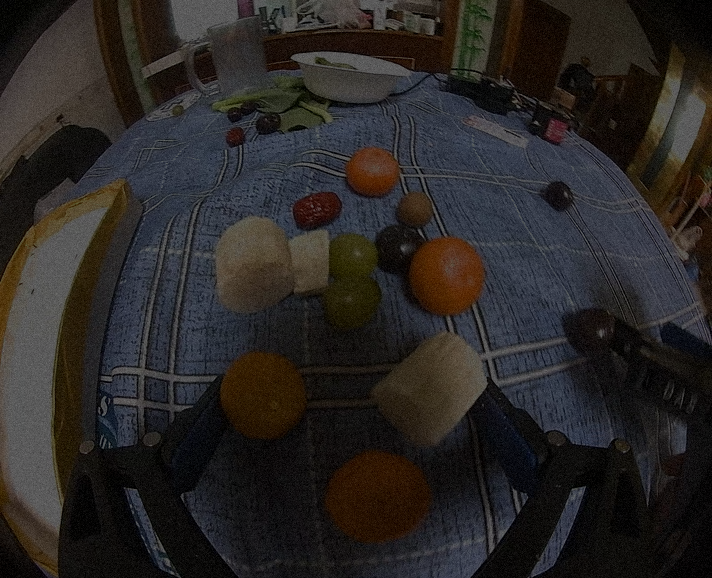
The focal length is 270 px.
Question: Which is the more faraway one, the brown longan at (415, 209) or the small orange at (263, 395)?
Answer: brown longan

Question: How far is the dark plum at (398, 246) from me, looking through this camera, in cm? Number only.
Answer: 13.1

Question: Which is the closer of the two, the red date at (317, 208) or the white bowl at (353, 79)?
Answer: red date

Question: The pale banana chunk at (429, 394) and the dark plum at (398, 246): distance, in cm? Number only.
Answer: 7.3

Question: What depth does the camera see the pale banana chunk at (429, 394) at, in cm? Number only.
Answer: 8.5

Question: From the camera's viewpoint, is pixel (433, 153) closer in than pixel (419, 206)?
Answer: no

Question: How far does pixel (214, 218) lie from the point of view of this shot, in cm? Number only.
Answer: 14.4

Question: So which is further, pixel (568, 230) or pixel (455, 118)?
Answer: pixel (455, 118)

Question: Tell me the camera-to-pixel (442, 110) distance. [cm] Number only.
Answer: 28.0

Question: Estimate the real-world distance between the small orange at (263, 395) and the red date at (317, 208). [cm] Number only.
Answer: 10.8

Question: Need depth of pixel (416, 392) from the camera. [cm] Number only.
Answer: 8.6

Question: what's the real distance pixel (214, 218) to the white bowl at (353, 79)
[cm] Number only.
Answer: 22.8

